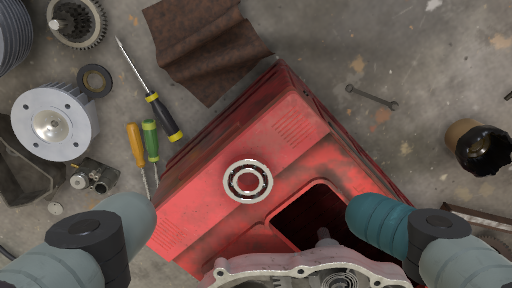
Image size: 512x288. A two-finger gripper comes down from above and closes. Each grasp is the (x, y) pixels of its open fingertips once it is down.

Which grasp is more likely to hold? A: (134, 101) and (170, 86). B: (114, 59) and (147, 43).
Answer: A

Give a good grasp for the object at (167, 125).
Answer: [[138, 94], [159, 83]]

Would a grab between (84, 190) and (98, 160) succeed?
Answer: Yes

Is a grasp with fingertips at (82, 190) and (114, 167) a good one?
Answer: Yes

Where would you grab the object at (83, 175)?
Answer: [[85, 156], [108, 195]]

